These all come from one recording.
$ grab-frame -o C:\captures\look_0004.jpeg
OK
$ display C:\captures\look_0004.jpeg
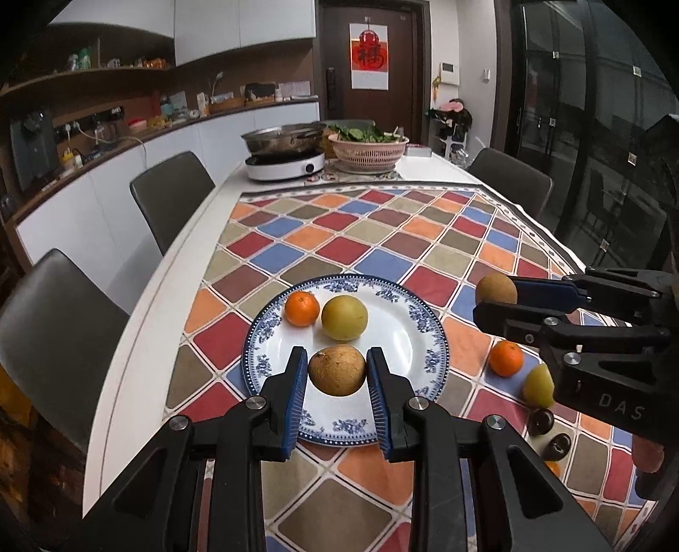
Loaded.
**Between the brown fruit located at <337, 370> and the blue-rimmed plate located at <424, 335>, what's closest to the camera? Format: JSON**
{"value": "brown fruit"}

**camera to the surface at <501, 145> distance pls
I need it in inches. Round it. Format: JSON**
{"value_in": 56}

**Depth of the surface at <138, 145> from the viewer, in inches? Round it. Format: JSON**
{"value_in": 32}

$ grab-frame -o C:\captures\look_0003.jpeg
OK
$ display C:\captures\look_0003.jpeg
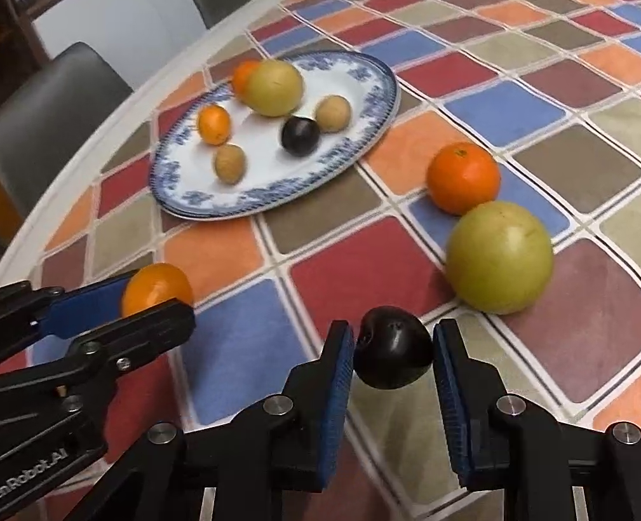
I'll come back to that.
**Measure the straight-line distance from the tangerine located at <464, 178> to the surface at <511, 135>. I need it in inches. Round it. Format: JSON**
{"value_in": 3}

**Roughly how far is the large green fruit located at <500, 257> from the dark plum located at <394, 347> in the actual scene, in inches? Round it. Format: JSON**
{"value_in": 2}

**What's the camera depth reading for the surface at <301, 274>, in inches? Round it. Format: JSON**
{"value_in": 8}

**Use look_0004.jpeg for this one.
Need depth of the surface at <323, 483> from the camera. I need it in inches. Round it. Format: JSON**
{"value_in": 7}

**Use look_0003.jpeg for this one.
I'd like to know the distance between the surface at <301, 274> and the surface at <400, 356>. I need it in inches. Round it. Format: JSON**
{"value_in": 4}

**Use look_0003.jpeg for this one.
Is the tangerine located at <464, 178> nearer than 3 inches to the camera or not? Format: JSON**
{"value": false}

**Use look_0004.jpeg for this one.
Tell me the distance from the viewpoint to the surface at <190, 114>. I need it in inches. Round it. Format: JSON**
{"value_in": 54}

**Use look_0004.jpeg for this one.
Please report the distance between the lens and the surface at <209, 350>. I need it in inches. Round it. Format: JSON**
{"value_in": 11}

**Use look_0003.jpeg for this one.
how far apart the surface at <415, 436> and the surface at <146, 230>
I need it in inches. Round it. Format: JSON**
{"value_in": 9}

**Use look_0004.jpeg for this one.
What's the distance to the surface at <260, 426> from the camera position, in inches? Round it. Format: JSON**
{"value_in": 3}

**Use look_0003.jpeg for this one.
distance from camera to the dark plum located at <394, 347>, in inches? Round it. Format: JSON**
{"value_in": 5}

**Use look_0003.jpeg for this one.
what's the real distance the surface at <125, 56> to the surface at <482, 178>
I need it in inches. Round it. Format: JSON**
{"value_in": 44}

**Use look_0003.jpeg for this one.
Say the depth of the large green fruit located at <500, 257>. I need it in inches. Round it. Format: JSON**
{"value_in": 6}

